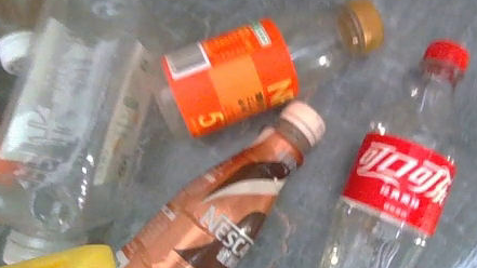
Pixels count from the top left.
If the photo were rotated 90 degrees clockwise, would the red-labelled bottle at <398, 182> appear below or above the orange-labelled bottle at <236, 80>?
1. above
2. below
=> 2
To push the orange-labelled bottle at <236, 80> away from the red-labelled bottle at <398, 182>, which side of the orange-labelled bottle at <236, 80> does my hand go on, left or right, from the camera's view?
1. right
2. left
=> 1
If y coordinates were measured upward from the bottom edge of the photo, which of the orange-labelled bottle at <236, 80> or the brown bottle at <220, 226> would have the smaller y?
1. the brown bottle
2. the orange-labelled bottle
=> 1
